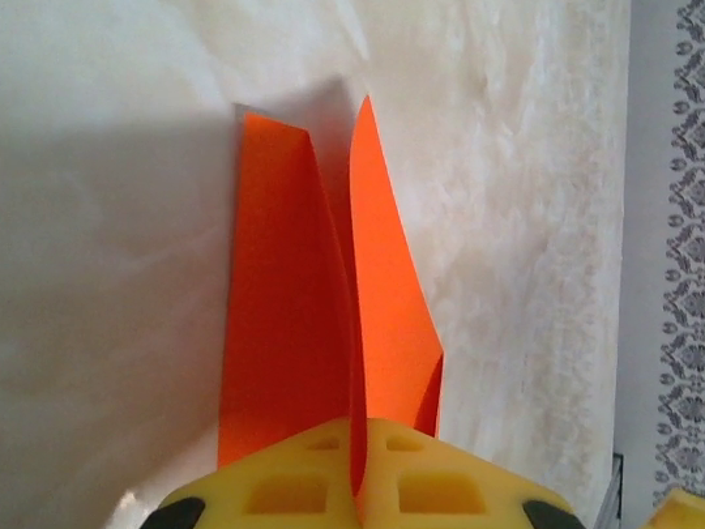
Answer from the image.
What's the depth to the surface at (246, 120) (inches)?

4.0 in

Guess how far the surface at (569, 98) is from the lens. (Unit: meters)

0.314 m

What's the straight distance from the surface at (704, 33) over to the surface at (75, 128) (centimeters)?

62.5 cm

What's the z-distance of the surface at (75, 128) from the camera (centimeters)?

7.6 cm

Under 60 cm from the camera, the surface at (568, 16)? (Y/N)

Y

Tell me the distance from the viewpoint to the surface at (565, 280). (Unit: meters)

0.332 m

